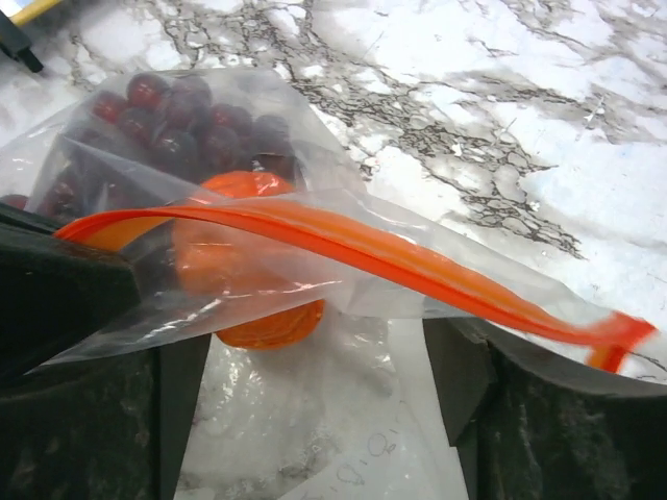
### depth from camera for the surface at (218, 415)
The depth is 19.6 centimetres.

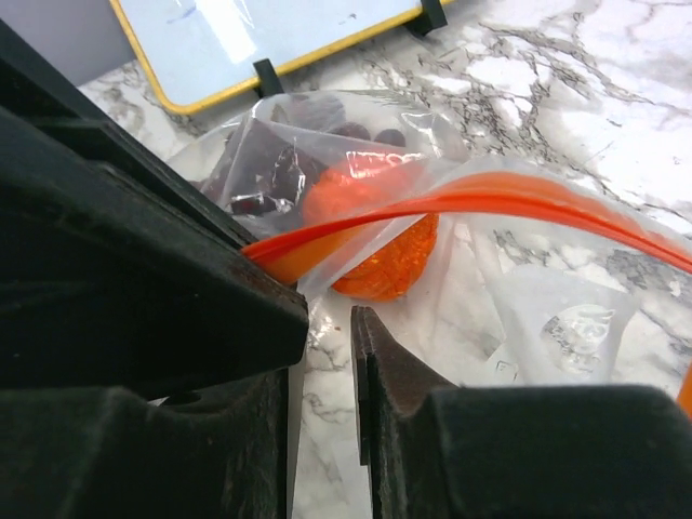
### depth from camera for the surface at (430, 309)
The depth is 24.3 centimetres.

